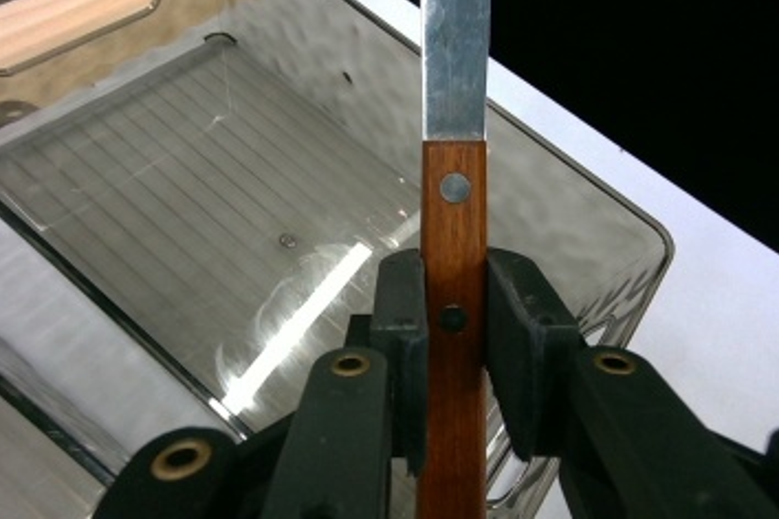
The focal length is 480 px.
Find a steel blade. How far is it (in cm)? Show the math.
Pixel: (454, 58)
Opposite edges: (423, 65), (487, 65)
Apparent size = 487 - 423 = 64 px
Actual size: about 1.1 cm
Depth = focal length * actual size / apparent size = 480 * 1.1 / 64 = 8.2 cm
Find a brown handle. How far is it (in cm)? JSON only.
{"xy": [454, 227], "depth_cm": 8.8}
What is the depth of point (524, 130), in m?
0.20
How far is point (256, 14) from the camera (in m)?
0.26
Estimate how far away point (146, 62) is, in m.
0.25
